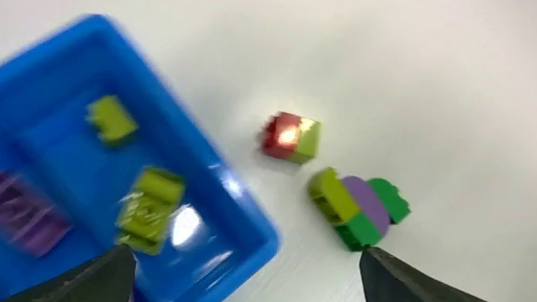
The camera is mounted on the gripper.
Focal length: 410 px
(1) Panning which way, right or left, would bring the blue tray at pixel (17, 120) through the centre of the view before it exits?
Solution: Left
(2) Suppose you stand behind the camera facing the same way. Which shoulder, left or right, is the blue tray at pixel (17, 120) farther from?
Solution: Right
